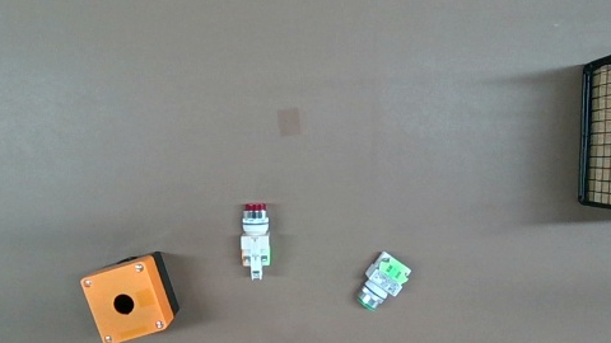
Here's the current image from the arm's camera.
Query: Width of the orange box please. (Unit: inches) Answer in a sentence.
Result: I'd estimate 3.4 inches.
